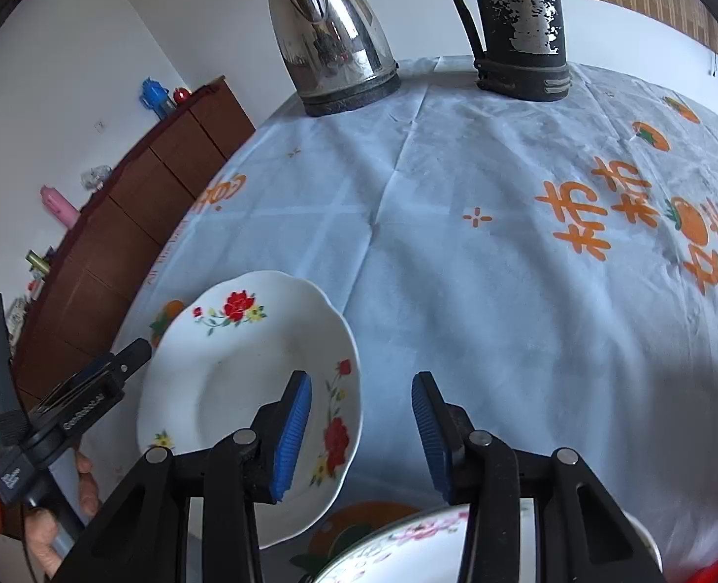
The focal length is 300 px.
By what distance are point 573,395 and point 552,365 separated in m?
0.021

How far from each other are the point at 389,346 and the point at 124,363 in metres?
0.187

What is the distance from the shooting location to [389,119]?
0.322 metres

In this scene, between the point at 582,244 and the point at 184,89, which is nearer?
the point at 582,244

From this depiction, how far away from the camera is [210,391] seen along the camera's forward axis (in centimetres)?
19.4

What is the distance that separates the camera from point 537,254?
6.77 inches

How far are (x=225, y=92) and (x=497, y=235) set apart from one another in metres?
2.390

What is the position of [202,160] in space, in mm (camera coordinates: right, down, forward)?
(-1084, -921, 1762)

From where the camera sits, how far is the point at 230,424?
17.7 cm

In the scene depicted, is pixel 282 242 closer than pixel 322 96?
Yes

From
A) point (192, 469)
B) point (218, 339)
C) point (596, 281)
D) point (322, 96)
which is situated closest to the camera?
point (192, 469)

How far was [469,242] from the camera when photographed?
0.640 ft

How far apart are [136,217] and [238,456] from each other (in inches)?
75.83

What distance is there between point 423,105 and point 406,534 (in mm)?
409

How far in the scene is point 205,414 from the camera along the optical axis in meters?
0.186

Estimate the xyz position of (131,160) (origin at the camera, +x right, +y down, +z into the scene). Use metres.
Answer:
(-1.367, -0.804, 1.309)

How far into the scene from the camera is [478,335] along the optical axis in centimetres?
16.1

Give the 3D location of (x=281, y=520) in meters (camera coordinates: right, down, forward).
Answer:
(-0.039, 0.114, 0.116)

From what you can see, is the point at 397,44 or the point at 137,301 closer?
the point at 137,301

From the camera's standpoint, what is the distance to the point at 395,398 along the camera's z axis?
0.518ft

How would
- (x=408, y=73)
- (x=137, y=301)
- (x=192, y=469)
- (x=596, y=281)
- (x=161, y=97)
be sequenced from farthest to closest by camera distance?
(x=161, y=97)
(x=408, y=73)
(x=137, y=301)
(x=596, y=281)
(x=192, y=469)

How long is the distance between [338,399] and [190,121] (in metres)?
2.177

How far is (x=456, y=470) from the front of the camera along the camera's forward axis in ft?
0.214
